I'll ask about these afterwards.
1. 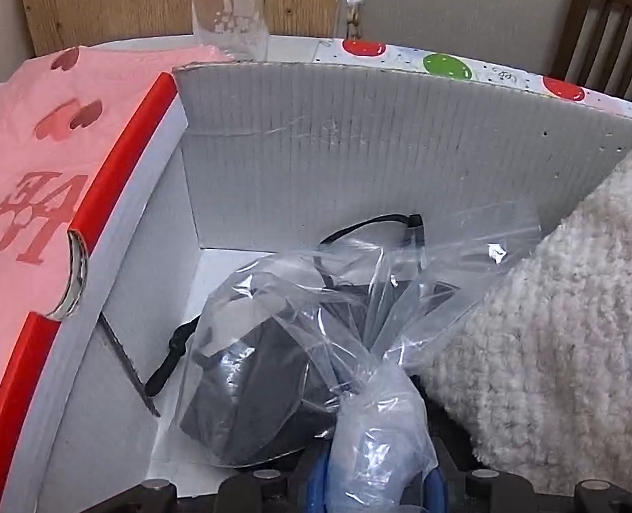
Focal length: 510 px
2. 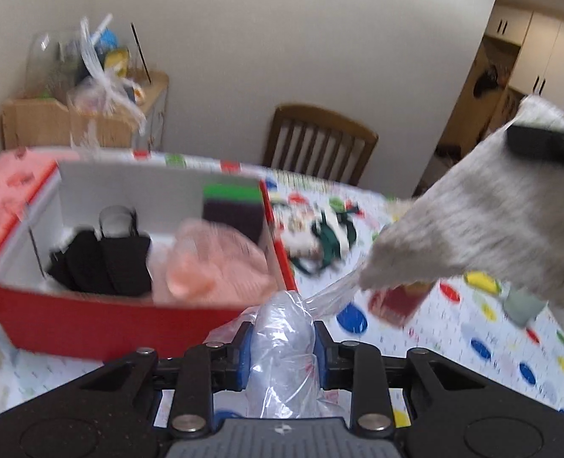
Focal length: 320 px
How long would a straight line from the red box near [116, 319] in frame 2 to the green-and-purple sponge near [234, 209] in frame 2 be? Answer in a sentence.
The distance is about 0.172 m.
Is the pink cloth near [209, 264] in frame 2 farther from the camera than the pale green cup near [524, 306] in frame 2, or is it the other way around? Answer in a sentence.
I'd go with the pale green cup.
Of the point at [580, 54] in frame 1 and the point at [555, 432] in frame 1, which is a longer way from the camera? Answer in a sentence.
The point at [580, 54] in frame 1 is further.
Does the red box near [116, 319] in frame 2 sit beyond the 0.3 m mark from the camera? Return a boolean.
false
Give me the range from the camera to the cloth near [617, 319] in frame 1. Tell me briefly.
About 0.132 m from the camera.
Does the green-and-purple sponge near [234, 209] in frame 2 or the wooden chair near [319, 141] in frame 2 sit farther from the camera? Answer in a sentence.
The wooden chair sits farther back.
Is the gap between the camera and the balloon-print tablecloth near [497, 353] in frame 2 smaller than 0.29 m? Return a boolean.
false
